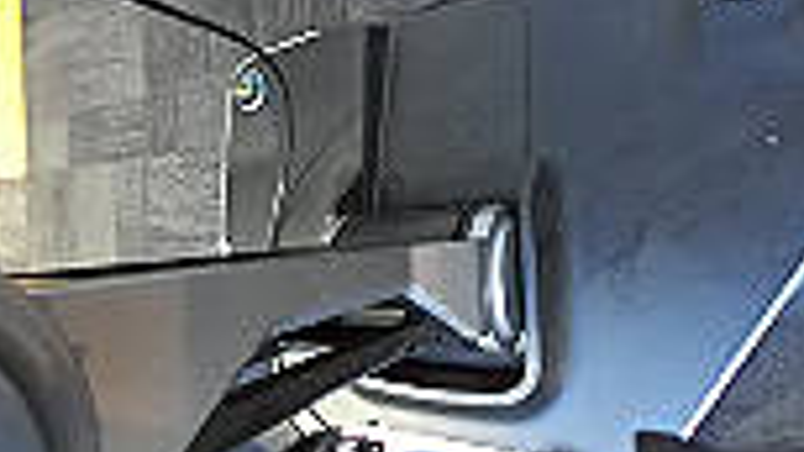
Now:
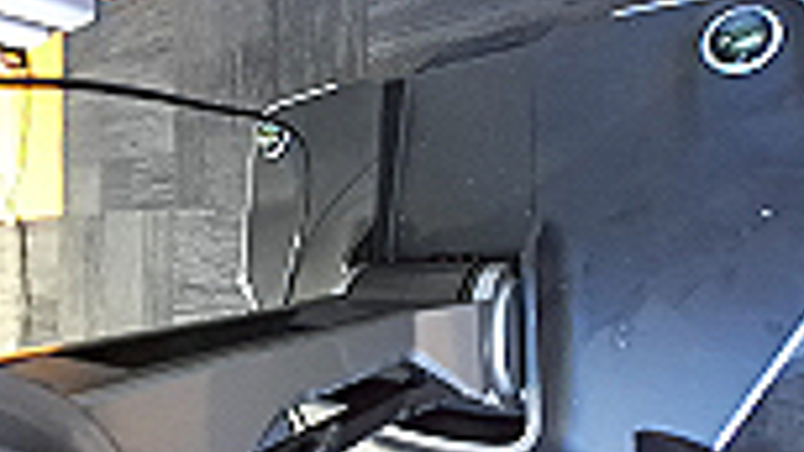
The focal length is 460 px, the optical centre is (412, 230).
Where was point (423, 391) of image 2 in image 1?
[418, 330]
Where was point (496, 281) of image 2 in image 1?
[491, 224]
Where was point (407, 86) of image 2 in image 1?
[391, 33]
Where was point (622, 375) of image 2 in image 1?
[623, 317]
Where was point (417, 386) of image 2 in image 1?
[417, 323]
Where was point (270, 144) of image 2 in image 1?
[248, 96]
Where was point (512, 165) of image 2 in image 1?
[504, 108]
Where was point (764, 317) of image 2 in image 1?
[769, 250]
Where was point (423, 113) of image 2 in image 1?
[409, 59]
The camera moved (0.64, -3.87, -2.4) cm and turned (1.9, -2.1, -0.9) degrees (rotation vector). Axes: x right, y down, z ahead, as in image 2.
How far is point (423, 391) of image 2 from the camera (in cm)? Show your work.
Same point in image 1: (418, 330)
Lens distortion: small
Corrected for the turn = (418, 330) rotated by (-1.9, 2.1, 0.9) degrees = (433, 346)
Disparity in y = 346 - 391 = -45 px
Pixels from centre = 346 - 230 = 116 px
Depth = (focal length × move down - pixels from centre × move ahead) / disparity = (460 × (-3.87) - 116 × (-2.4)) / (-45) = (-1780.2 - (-278.4)) / (-45) = -1501.8 / (-45) = 33.4 cm
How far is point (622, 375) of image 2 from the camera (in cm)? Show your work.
Same point in image 1: (623, 317)
Lens distortion: small
Corrected for the turn = (623, 317) rotated by (-1.9, 2.1, 0.9) degrees = (644, 338)
Disparity in y = 338 - 375 = -37 px
Pixels from centre = 338 - 230 = 108 px
Depth = (focal length × move down - pixels from centre × move ahead) / disparity = (460 × (-3.87) - 108 × (-2.4)) / (-37) = (-1780.2 - (-259.2)) / (-37) = -1521 / (-37) = 41.1 cm
